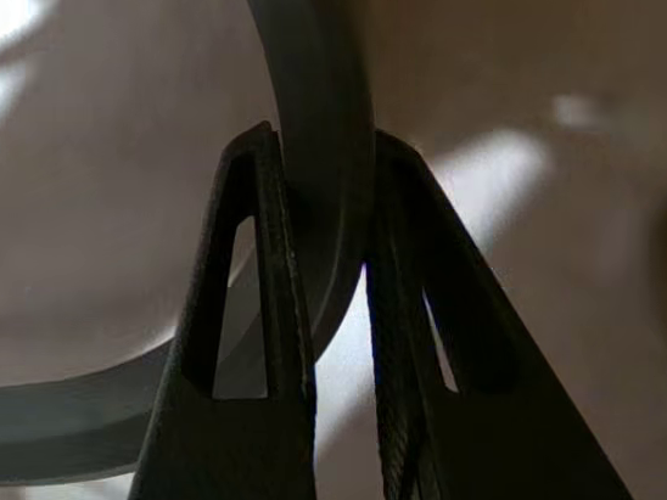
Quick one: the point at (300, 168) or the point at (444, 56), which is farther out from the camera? The point at (444, 56)
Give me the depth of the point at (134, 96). Approx. 0.167 m
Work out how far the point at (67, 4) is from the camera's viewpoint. Approx. 0.146 m
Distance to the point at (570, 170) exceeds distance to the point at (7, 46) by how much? Approx. 0.027 m
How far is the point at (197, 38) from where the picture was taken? Approx. 0.155 m
